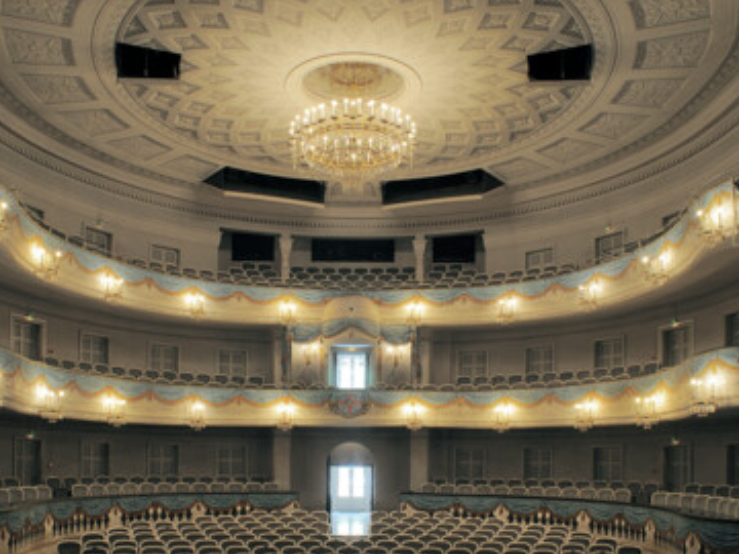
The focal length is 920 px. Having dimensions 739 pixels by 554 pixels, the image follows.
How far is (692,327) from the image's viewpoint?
26684 mm

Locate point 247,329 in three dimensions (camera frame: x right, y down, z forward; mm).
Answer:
(-4553, 1953, 34272)

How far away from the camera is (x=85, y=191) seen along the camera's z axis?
29391 mm

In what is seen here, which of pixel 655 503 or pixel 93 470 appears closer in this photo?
pixel 655 503

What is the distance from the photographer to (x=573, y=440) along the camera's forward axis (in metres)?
31.0

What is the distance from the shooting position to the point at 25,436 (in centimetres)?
2677

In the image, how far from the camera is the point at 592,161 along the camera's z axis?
29.1m

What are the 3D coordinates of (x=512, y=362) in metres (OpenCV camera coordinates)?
(5.13, 3.08, 33.36)

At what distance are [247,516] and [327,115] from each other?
12.5 m

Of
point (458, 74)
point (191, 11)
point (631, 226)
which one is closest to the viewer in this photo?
point (191, 11)

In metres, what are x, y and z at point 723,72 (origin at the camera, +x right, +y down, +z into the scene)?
(8.10, -4.67, 21.50)

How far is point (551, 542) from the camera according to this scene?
1882cm

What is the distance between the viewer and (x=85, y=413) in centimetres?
2613

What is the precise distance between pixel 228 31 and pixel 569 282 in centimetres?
1402

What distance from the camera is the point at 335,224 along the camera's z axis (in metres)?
35.2

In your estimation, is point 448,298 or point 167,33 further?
point 448,298

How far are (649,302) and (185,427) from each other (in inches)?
635

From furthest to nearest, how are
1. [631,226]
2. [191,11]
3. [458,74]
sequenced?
1. [631,226]
2. [458,74]
3. [191,11]

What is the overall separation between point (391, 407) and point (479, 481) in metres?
4.50

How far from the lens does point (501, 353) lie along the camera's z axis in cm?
3364

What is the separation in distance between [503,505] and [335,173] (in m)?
11.9

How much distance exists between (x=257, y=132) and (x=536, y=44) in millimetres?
9322

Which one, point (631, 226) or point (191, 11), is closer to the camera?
point (191, 11)
